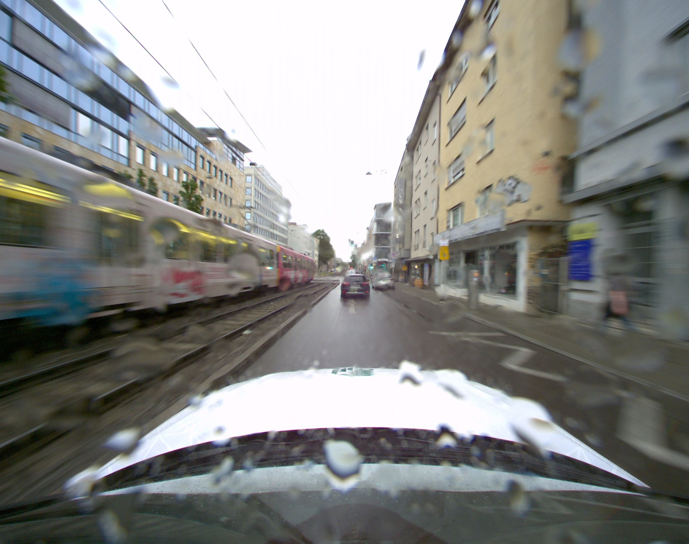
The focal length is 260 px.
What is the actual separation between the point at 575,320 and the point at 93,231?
1183cm

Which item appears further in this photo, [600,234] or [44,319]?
[600,234]

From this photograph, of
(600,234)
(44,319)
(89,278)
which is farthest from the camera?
(600,234)

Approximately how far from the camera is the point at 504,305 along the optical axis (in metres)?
10.5

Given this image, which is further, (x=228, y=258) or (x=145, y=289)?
(x=228, y=258)

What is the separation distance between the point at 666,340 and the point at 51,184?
11.7 m

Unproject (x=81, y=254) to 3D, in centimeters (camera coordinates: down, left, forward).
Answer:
(-31, 523, 503)

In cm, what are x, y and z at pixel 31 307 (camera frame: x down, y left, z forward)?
(61, 524, 425)

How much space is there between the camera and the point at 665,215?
5131mm

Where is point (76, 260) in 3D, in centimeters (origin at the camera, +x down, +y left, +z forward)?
(-19, 520, 492)

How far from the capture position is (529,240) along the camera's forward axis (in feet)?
30.2

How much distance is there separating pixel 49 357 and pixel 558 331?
408 inches

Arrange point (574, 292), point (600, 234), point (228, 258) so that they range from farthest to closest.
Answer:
point (228, 258)
point (574, 292)
point (600, 234)

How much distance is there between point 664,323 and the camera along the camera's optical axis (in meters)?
5.13

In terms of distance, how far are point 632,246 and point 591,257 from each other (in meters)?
0.93

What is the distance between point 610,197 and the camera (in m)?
6.24

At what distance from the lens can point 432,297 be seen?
1481cm

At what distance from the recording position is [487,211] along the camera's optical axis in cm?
1228

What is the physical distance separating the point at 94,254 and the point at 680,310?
11732 millimetres

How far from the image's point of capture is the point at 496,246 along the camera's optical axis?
41.1 ft

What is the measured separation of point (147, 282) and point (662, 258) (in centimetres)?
1156

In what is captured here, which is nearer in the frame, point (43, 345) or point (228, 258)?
point (43, 345)

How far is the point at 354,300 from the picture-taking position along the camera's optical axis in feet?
48.3
